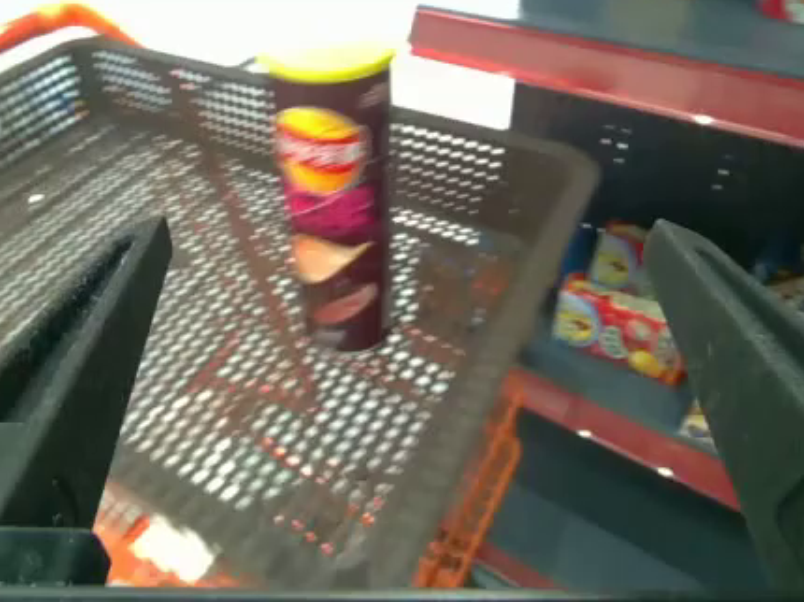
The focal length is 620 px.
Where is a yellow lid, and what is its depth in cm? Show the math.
Pixel: (335, 62)
Edges: (269, 71), (392, 58)
Span in pixels = √((392 - 269)² + (71 - 58)²) = 124 px
Actual span ≈ 5.6 cm
Distance from the camera = focal length × actual span / span in pixels = 620 × 5.6 / 124 = 28.0 cm
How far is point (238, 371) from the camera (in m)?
0.423
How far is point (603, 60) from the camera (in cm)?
47.7
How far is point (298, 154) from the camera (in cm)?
30.7
